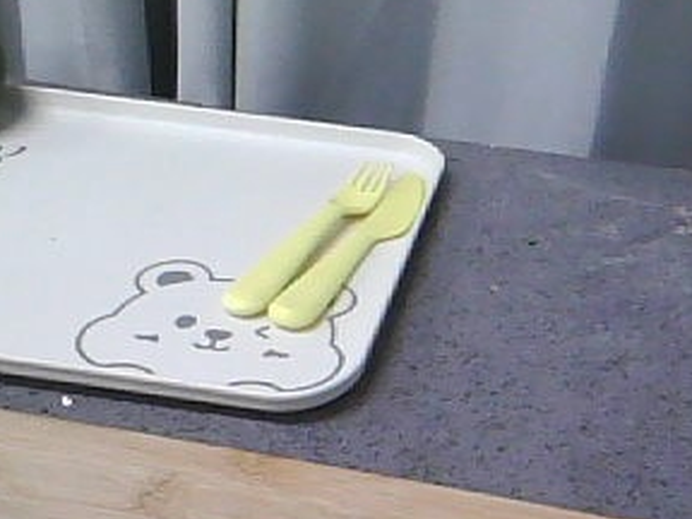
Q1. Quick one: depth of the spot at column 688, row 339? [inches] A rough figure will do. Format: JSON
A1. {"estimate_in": 21}

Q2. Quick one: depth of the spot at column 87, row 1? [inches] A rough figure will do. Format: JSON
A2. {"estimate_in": 29}

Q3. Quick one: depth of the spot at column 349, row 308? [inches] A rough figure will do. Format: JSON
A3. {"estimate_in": 21}

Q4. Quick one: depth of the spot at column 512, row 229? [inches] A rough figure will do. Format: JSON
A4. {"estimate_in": 24}

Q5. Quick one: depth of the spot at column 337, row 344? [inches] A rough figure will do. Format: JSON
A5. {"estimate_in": 20}

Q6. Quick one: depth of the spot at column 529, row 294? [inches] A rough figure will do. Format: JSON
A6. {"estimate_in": 22}

